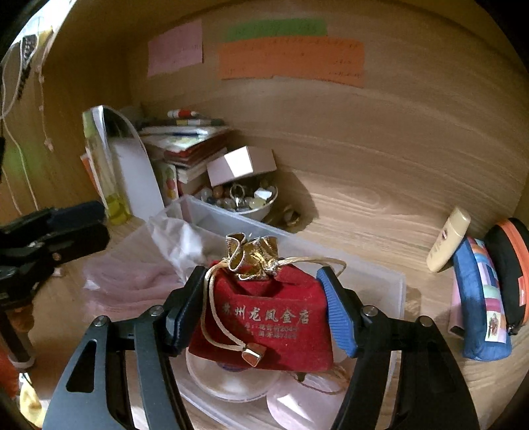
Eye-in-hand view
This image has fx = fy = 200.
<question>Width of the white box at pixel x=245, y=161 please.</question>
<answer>Approximately 3.6 centimetres.</answer>
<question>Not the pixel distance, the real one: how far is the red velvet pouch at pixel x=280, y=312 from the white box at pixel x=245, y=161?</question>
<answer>Somewhere around 19.1 centimetres.</answer>
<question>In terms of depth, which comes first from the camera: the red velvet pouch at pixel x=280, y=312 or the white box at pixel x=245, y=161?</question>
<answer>Should be the red velvet pouch.</answer>
